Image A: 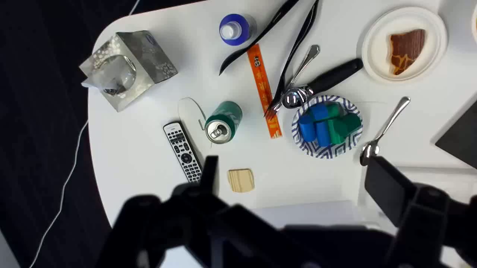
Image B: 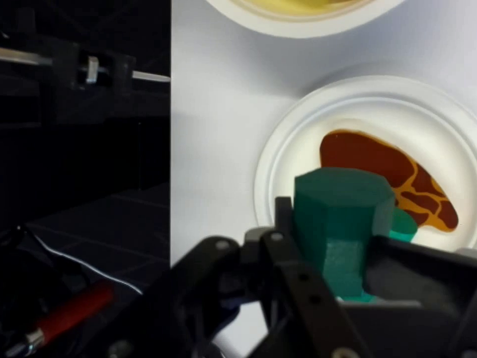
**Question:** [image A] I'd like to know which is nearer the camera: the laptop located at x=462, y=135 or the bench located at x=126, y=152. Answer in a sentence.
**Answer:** The laptop is the nearer one.

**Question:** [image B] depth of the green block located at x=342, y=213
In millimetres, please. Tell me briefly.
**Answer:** Looks like 127 mm.

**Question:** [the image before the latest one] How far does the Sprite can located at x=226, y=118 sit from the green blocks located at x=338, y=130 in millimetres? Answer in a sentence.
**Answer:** That's roughly 237 mm.

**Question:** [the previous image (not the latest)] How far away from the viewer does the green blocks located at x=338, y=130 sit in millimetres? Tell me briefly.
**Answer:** Approximately 576 mm.

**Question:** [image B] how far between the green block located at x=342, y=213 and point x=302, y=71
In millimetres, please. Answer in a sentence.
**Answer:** It's about 141 mm.

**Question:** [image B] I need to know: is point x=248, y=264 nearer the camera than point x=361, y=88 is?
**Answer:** yes

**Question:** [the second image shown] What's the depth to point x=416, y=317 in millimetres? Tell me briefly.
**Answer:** Estimated at 88 mm.

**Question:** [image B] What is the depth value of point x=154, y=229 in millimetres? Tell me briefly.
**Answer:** 1247 mm from the camera.

